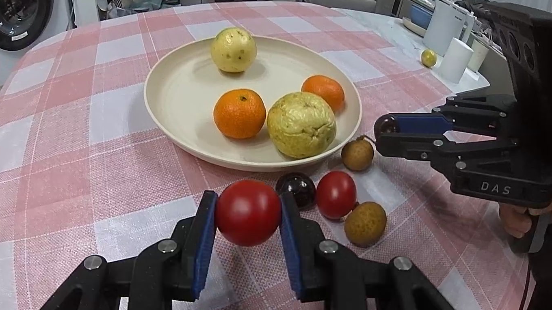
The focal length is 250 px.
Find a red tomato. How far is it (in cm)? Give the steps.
Position in the image: (249, 208)
Edges: (248, 179), (248, 246)
Apparent size = 246 − 179 = 67 px
Real size ≈ 3.0 cm
Distance from the camera = focal length × real size ÷ apparent size = 250 × 3.0 ÷ 67 = 11.2 cm
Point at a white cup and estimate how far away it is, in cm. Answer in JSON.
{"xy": [449, 67], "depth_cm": 55.0}
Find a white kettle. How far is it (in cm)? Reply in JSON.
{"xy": [440, 39], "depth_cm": 69.6}
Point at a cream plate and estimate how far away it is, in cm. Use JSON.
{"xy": [183, 87], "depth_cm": 23.8}
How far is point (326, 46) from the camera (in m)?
0.358
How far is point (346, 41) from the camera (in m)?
0.388
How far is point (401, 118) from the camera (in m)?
0.174
